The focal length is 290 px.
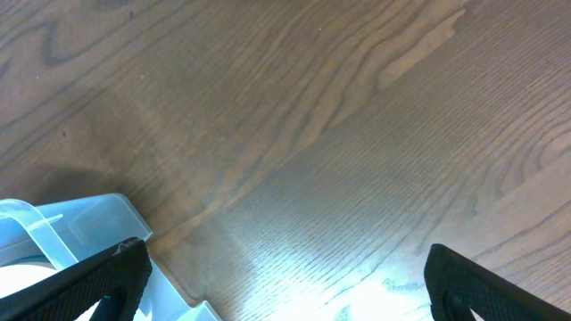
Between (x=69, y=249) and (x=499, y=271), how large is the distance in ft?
1.424

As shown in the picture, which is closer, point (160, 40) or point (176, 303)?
point (160, 40)

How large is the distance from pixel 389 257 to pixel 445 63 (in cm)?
22.5

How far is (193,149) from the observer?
33.1 centimetres

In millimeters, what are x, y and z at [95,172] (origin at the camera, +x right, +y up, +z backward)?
(-221, -16, -338)

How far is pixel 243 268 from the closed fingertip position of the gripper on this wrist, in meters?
0.269

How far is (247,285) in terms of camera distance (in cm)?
34.3

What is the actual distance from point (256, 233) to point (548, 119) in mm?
346

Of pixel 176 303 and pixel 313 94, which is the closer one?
pixel 313 94

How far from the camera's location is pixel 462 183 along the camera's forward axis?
0.323 meters

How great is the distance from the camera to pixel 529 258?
32.7cm

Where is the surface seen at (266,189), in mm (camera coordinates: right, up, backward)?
(-19, -34, -332)

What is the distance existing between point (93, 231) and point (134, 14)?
23.5 centimetres

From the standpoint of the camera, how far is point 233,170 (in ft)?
1.087

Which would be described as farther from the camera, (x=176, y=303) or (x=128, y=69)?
(x=176, y=303)

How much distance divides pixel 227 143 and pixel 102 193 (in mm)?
163

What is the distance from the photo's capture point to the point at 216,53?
0.320 meters

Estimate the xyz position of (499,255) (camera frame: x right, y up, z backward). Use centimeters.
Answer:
(24.7, -11.0, -32.8)

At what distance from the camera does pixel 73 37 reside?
0.325m

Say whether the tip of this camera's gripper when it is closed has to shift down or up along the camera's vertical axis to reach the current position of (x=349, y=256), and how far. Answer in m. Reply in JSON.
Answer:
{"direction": "down", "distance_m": 0.078}

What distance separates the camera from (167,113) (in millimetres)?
328

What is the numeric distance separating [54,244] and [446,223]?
1.235 feet

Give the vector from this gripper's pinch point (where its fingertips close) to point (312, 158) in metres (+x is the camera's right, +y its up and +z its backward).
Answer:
(0.034, 0.036, -0.231)

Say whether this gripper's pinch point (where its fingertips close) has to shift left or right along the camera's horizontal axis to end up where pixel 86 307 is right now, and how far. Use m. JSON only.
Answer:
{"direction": "left", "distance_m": 0.048}

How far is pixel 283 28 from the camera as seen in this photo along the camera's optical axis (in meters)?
0.315
